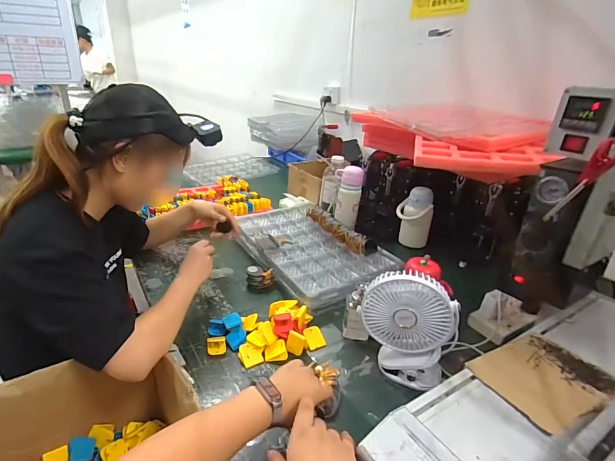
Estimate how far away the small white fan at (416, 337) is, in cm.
61.8
